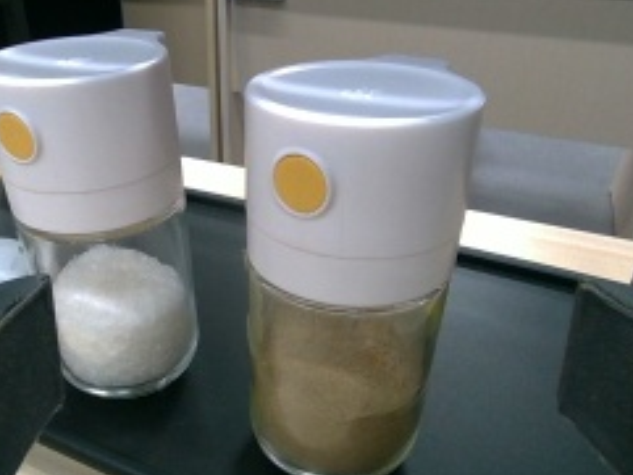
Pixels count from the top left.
Suppose a half-photo thumbnail must exclude the jar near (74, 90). Which half, right or left, should it show?
right

Shove the jar toward the white cap near (361, 124): does it go left or right in this picture?
right

If a horizontal line swept up the image from its bottom edge, which would it touch first, the jar or the yellow button near (300, 185)?
the yellow button

A scanner reads this picture one horizontal line at a time, beginning with the top line. Which of the jar or the yellow button near (300, 185) does it reach first?
the jar

